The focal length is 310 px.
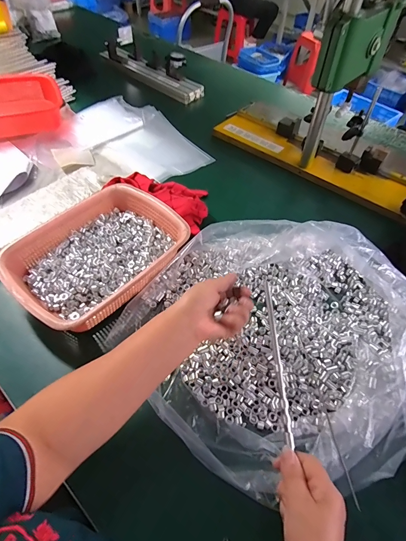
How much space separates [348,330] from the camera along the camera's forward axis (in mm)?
502

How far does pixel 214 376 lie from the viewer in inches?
18.10

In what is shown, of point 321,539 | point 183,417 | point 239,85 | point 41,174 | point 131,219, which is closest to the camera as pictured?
point 321,539

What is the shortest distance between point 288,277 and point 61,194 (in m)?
0.51

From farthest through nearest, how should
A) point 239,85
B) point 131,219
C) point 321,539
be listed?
point 239,85
point 131,219
point 321,539

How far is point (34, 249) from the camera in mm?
552

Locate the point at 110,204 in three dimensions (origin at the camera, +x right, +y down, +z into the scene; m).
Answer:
(-0.190, -0.135, 0.631)

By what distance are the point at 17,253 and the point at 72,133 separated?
18.96 inches

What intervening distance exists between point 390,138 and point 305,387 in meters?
0.84

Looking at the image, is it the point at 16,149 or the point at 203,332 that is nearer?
the point at 203,332

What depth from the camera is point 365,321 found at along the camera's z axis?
519mm

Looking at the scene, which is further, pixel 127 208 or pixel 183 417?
pixel 127 208

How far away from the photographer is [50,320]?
0.44 meters

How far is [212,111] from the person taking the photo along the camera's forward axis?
1068 millimetres

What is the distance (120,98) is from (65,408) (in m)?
0.91

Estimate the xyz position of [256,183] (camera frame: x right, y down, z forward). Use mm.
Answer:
(174, -280, 997)

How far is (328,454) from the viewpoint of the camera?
1.298 feet

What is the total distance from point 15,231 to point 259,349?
0.51 metres

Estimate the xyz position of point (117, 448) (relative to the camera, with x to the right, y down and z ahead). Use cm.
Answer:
(-11.0, 22.9, 39.7)

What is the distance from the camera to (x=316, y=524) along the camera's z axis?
30.2 centimetres

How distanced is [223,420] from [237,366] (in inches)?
3.20

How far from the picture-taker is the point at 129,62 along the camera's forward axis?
1144 millimetres

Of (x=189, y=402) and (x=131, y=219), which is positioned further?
(x=131, y=219)
